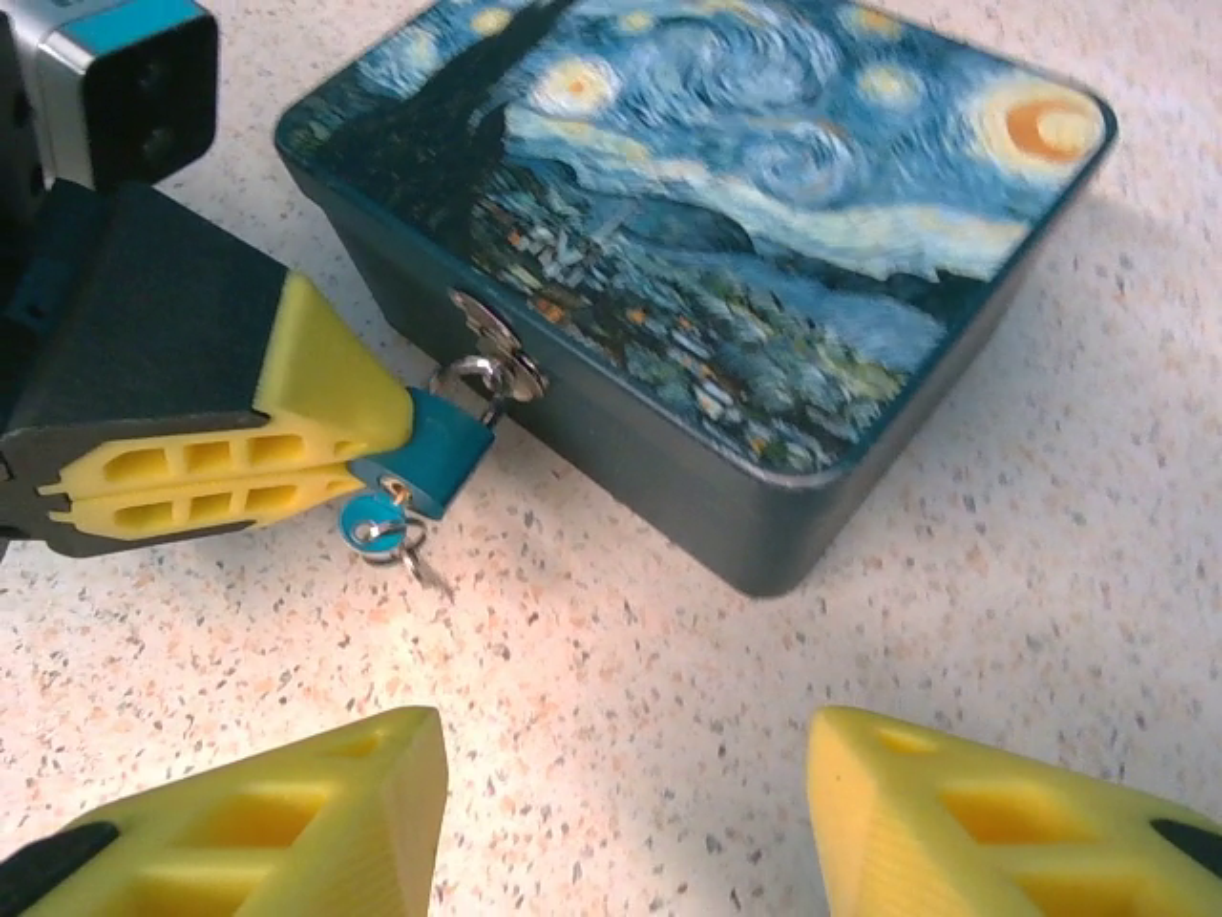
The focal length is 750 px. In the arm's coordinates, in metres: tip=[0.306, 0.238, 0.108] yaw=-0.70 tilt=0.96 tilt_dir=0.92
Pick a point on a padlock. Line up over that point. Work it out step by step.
Padlock: pixel (422, 472)
Spot straight below the gripper: (655, 807)
Error right in the image ≈ -0.046 m
Error up in the image ≈ 0.062 m
Image right, in the arm's axes = (cos(yaw), sin(yaw)) = (cos(-0.70), sin(-0.70)) = (0.765, -0.644)
Image up, in the arm's axes = (-sin(yaw), cos(yaw)) = (0.644, 0.765)
Move = error right · image right + error up · image up = -0.046 · (0.765, -0.644) + 0.062 · (0.644, 0.765) = (0.005, 0.077) m
New position = tip + move = (0.306, 0.238) + (0.005, 0.077) = (0.311, 0.315) m
Distance to move = √(0.005² + 0.077²) = 0.077 m
Lined up before moving (within 0.02 m)? 0.077 ≥ 0.02, so no
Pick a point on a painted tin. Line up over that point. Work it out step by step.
Painted tin: pixel (753, 220)
Spot straight below the gripper: (655, 807)
Error right in the image ≈ 0.028 m
Error up in the image ≈ 0.111 m
Image right, in the arm's axes = (cos(yaw), sin(yaw)) = (cos(-0.70), sin(-0.70)) = (0.765, -0.644)
Image up, in the arm's axes = (-sin(yaw), cos(yaw)) = (0.644, 0.765)
Move = error right · image right + error up · image up = 0.028 · (0.765, -0.644) + 0.111 · (0.644, 0.765) = (0.093, 0.067) m
New position = tip + move = (0.306, 0.238) + (0.093, 0.067) = (0.399, 0.305) m
Distance to move = √(0.093² + 0.067²) = 0.115 m
Lined up before moving (within 0.02 m)? 0.115 ≥ 0.02, so no
